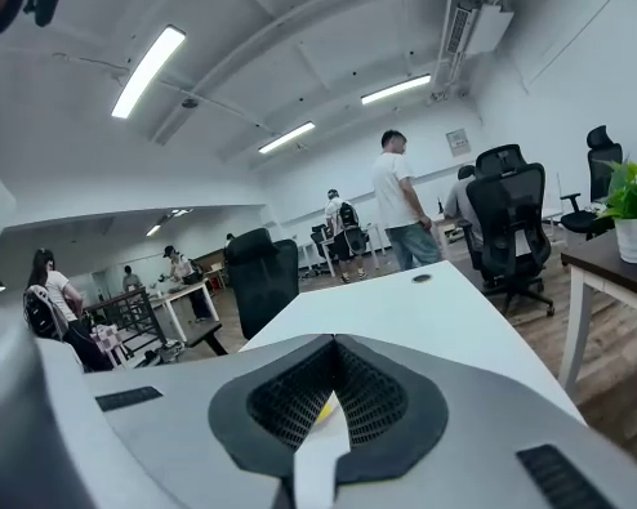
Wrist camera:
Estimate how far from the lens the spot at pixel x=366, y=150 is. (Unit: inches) Approx. 159 in
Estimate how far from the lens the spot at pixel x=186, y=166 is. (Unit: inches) Approx. 135 in
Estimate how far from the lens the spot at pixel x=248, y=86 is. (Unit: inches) Approx. 98 in
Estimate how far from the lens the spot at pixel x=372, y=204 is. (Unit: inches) Approx. 170 in
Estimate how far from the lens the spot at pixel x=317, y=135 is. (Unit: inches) Approx. 164 in
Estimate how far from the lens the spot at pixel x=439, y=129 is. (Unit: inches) Approx. 130 in
